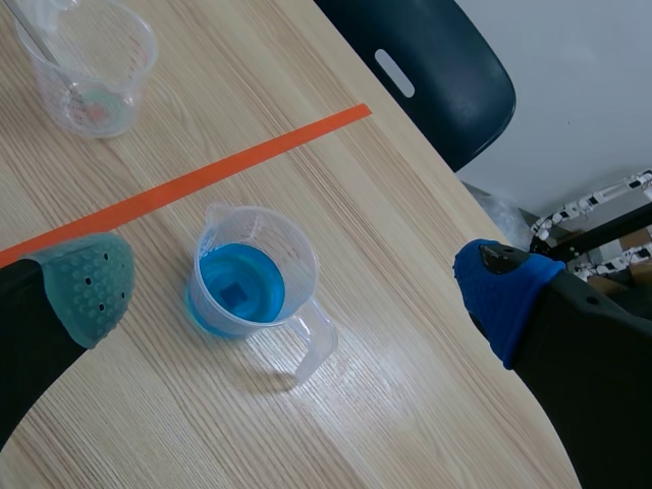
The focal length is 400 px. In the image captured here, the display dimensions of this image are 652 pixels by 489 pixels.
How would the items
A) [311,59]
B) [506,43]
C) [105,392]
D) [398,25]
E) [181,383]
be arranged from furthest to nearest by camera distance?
1. [506,43]
2. [398,25]
3. [311,59]
4. [181,383]
5. [105,392]

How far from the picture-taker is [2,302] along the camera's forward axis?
74mm

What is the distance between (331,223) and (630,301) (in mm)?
2017

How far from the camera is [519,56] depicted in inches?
47.10

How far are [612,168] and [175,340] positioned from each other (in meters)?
1.75

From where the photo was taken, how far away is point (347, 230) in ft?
1.49

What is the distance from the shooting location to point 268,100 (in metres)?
0.48

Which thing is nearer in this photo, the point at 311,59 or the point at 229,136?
the point at 229,136

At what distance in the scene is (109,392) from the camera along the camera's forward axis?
287 mm

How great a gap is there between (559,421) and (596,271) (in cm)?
203.8

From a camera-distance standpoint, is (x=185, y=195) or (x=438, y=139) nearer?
(x=185, y=195)

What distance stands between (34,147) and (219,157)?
0.16 meters

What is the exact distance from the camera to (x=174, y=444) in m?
0.29

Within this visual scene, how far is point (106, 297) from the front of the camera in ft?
0.32

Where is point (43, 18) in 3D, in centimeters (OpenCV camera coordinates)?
(-26.1, -20.2, 35.5)

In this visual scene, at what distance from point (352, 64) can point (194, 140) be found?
294 mm

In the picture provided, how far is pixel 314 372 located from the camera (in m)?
0.37

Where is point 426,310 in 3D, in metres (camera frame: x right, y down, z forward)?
(0.108, 0.078, 0.461)

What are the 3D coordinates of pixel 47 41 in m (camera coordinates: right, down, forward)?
(-0.271, -0.191, 0.374)

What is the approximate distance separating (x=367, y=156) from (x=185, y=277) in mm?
283

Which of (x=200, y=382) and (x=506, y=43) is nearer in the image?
(x=200, y=382)

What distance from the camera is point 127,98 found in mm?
320

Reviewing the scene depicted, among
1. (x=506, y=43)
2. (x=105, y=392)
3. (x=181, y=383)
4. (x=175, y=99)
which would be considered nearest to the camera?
(x=105, y=392)
